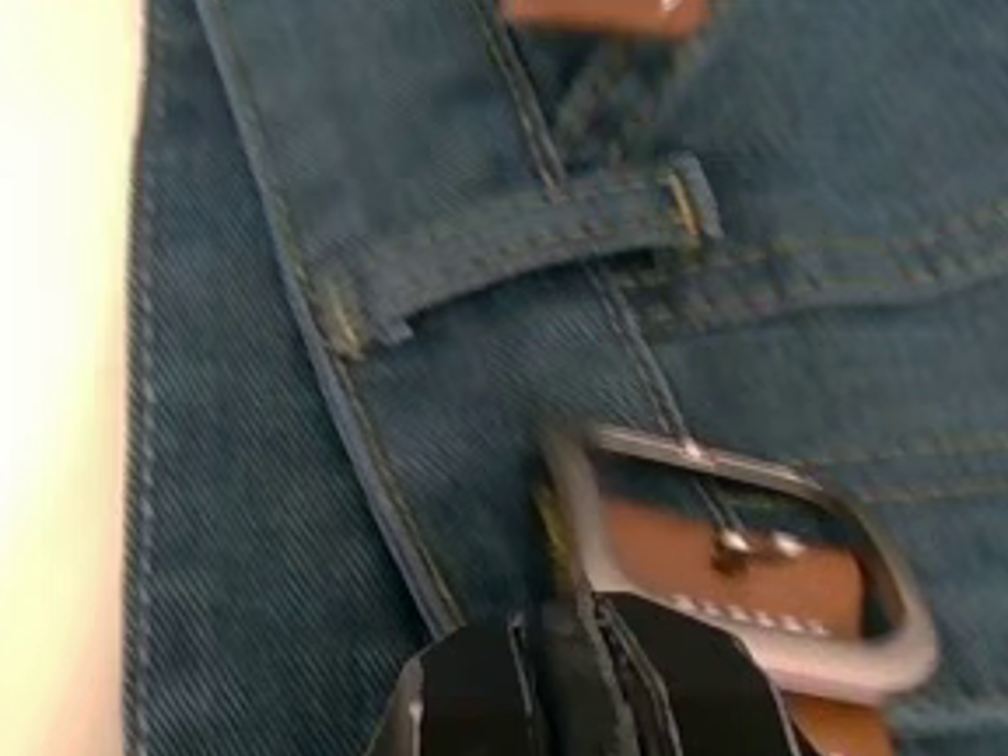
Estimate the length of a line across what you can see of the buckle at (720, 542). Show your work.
True size ≈ 3.6 cm
Opposite edges: (545, 452), (937, 655)
Apparent size = sqrt((937 - 545)^2 + (655 - 452)^2) = 441 px
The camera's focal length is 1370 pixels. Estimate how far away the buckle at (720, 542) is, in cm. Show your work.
Distance = focal length * true size / apparent size = 1370 * 3.6 / 441 = 11.2 cm
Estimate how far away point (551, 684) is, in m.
0.08
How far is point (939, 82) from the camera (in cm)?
15.2
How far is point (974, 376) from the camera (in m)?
0.13
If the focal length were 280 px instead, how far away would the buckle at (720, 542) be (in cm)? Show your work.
Distance = focal length * true size / apparent size = 280 * 3.6 / 441 = 2.3 cm
